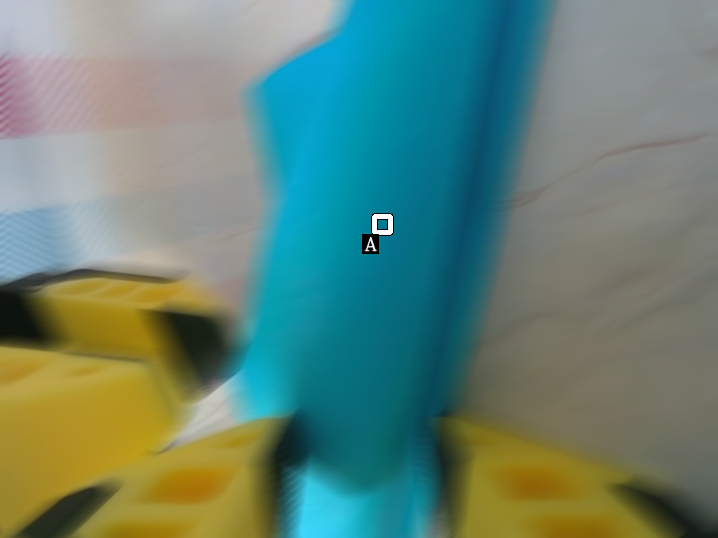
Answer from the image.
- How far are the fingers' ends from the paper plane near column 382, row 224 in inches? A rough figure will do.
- 2 inches
